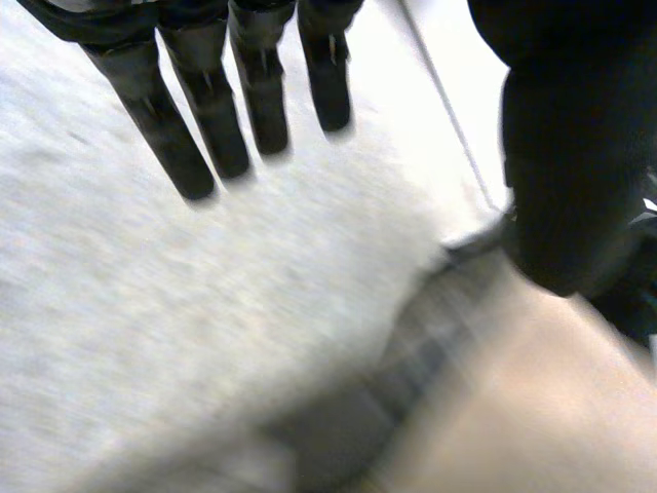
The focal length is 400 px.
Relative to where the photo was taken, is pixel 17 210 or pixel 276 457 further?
pixel 276 457

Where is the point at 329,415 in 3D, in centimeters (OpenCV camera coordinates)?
(-0.1, 32.7, 79.4)

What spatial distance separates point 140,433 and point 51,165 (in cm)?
39.2

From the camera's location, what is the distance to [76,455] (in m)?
0.478

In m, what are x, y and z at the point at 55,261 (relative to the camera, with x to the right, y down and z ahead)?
(-0.362, 0.015, 0.529)

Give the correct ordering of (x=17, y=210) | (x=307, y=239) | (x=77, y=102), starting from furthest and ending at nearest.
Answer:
(x=307, y=239)
(x=77, y=102)
(x=17, y=210)

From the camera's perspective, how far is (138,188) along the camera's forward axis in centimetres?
65.7

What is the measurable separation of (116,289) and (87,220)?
4.25 inches

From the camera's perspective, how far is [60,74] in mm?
614

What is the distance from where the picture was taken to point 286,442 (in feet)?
2.336

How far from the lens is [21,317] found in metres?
0.479

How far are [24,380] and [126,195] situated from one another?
0.298 m

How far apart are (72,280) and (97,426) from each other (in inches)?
7.56

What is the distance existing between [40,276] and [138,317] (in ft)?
0.446

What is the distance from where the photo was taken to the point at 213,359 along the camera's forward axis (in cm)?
66.6

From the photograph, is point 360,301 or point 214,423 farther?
point 360,301

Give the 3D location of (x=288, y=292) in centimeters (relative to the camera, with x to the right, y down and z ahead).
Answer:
(-8.6, 8.9, 85.3)

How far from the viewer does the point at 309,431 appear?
74.8cm

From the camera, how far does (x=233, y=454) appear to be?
637mm

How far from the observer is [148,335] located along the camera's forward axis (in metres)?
0.595

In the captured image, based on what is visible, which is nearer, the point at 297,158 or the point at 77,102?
the point at 77,102

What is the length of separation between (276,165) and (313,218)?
0.494 feet

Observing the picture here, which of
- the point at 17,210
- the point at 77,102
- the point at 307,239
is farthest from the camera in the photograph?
the point at 307,239
